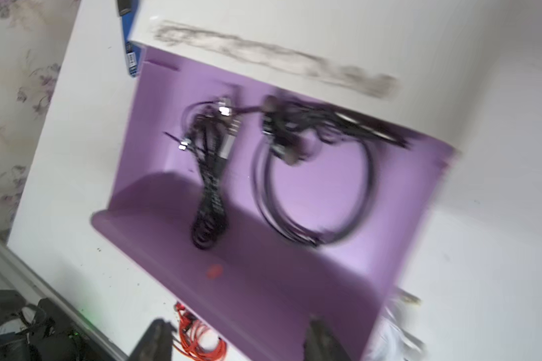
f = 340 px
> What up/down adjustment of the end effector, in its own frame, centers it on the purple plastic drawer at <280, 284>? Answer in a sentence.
The TCP, moving up or down in gripper coordinates to center on the purple plastic drawer at <280, 284>, needs to go 3 inches down.
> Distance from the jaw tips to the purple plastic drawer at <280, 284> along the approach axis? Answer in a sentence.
The purple plastic drawer at <280, 284> is 4 inches ahead.
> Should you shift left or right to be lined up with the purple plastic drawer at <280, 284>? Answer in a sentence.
I'm going with right.
